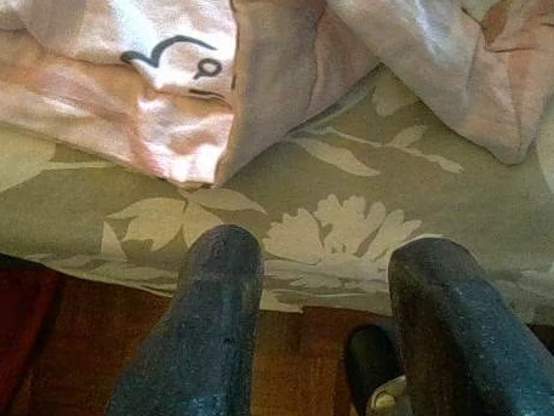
**Question:** Tell me the distance from the viewpoint to point [470, 262]. Tell me briefly.
**Answer:** About 0.087m.

**Question:** Which has the lower depth value, point [378, 187] or point [23, 414]? Tell me briefly.
**Answer:** I'd say point [378, 187].

**Question:** Tell me the distance from the camera to point [114, 170]. Tell me briefly.
**Answer:** Its depth is about 0.272m.

**Question:** distance from camera to point [504, 229]? Tell me briefly.
**Answer:** Looks like 0.269m.

**Question:** Note to self: check how much farther point [224, 193] is from the camera than point [483, 11]. Tell me briefly.
**Answer:** Point [224, 193] is farther by 0.054m.

